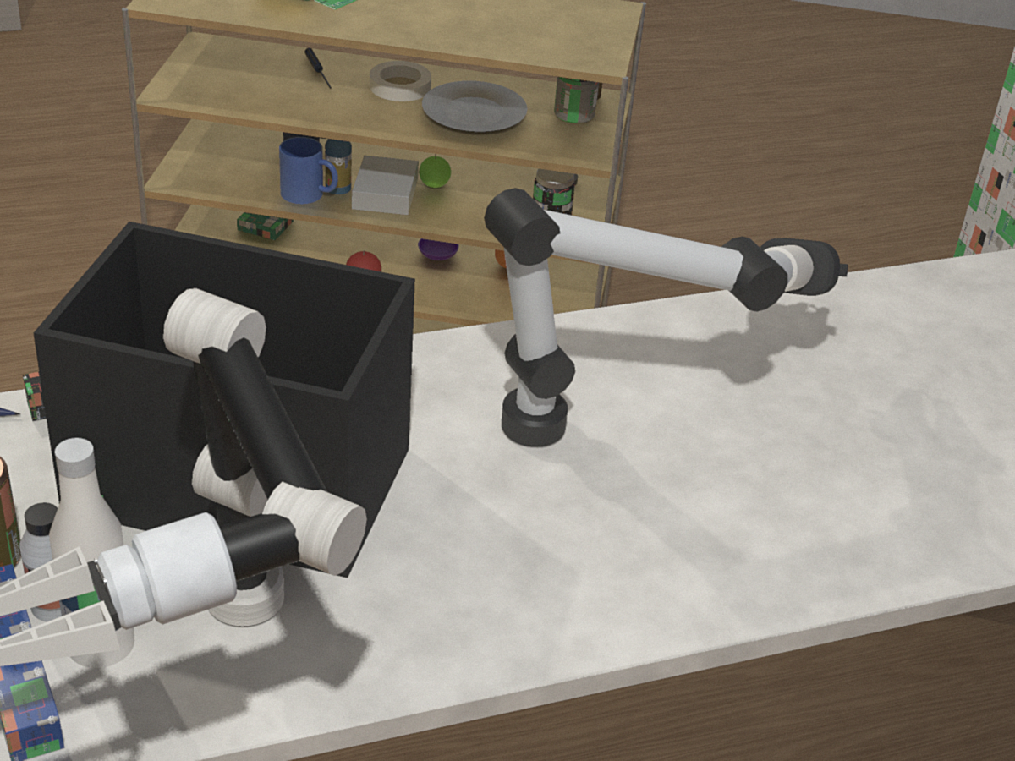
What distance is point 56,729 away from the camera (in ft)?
4.253

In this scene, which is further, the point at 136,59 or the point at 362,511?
the point at 136,59

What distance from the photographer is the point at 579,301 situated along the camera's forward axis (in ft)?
9.772

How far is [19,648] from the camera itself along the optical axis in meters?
1.045

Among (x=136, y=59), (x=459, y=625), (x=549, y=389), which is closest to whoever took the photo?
(x=459, y=625)

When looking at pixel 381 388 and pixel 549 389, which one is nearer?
pixel 381 388

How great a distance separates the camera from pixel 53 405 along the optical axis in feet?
4.769

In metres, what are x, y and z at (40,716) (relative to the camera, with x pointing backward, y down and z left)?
(-1.290, 0.279, 0.388)

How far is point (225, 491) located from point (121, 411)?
6.35 inches

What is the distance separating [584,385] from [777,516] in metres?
0.278

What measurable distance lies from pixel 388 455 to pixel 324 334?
13.9cm

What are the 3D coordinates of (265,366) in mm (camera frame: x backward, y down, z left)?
(-1616, -15, 252)

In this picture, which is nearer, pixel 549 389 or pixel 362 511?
pixel 362 511

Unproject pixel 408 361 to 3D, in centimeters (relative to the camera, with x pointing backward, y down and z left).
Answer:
(-156.1, -1.9, 9.9)

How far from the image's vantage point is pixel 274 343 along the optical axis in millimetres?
1595

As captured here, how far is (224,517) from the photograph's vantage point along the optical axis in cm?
137.3

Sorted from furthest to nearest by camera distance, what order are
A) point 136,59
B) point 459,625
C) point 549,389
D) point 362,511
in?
point 136,59
point 549,389
point 459,625
point 362,511

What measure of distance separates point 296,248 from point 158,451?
64.50 inches

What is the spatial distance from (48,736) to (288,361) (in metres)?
0.468

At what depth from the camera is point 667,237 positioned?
60.59 inches

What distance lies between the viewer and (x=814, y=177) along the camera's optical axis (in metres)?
3.796

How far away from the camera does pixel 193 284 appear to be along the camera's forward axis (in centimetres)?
157.5

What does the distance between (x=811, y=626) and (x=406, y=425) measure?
1.497 feet
